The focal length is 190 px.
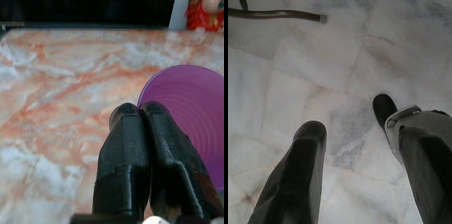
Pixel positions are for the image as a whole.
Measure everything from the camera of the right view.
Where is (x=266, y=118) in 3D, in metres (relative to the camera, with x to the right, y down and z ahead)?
(-0.261, 0.023, 0.697)

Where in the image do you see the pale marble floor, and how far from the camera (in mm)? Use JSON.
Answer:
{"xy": [264, 93], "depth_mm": 691}

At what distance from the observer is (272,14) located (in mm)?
536

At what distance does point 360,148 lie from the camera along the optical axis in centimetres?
65.7

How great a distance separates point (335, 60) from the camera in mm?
647

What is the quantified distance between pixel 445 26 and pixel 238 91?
73.9cm

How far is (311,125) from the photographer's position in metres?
0.096

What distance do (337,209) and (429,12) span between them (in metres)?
0.732

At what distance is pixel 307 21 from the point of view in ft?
2.145

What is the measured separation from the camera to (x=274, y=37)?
0.674 meters

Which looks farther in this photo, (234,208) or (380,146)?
(234,208)

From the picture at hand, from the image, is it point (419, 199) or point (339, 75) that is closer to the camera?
point (419, 199)

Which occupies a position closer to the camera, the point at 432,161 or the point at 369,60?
the point at 432,161

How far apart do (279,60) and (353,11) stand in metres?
0.304

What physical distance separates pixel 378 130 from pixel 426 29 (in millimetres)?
361

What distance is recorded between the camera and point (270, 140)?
0.702 meters

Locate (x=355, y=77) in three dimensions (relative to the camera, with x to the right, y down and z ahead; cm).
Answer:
(5.3, -11.6, 64.1)

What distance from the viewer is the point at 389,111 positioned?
60.3 centimetres
